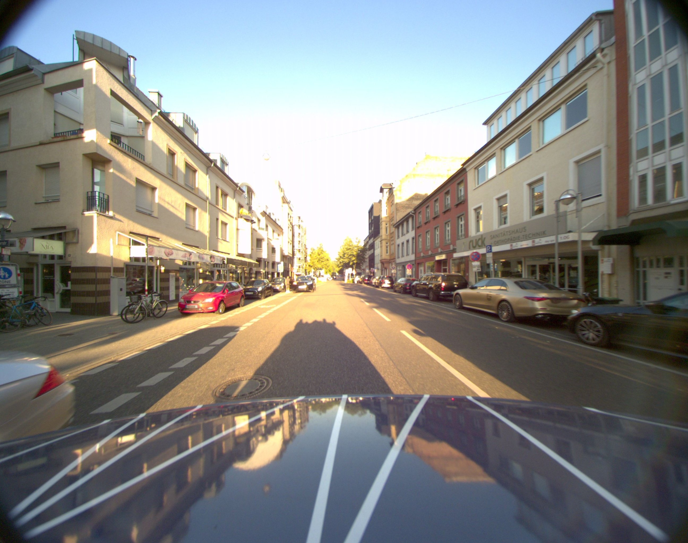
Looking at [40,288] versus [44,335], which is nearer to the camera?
[44,335]

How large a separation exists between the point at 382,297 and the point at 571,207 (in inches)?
433

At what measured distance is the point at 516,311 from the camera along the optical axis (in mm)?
7457

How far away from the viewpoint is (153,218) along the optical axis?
510 inches

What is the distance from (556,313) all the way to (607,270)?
4.40 metres

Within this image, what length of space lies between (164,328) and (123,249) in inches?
229

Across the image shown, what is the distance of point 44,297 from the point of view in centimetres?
1090

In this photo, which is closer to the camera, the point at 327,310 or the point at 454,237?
the point at 327,310

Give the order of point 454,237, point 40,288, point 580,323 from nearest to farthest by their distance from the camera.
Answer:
point 580,323 < point 40,288 < point 454,237

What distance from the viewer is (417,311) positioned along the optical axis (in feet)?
35.5

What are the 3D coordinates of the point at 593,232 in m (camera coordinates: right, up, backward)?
(9.76, 1.64, -9.50)

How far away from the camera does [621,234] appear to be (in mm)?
7384

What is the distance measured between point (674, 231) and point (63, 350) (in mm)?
15831

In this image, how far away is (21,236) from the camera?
33.4 ft

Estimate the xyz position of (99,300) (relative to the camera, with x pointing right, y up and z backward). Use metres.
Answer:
(-10.15, -1.08, -9.99)

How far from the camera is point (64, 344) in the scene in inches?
257

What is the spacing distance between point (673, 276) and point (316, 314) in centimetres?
1162

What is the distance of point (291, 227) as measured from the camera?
50581mm

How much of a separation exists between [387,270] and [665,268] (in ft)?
119

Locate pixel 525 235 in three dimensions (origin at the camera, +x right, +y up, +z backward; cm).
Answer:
(850, 183, -1141)

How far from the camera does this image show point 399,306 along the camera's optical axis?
1270 centimetres

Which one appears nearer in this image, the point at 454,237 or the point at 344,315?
the point at 344,315

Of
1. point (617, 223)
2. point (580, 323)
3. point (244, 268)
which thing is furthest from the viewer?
point (244, 268)
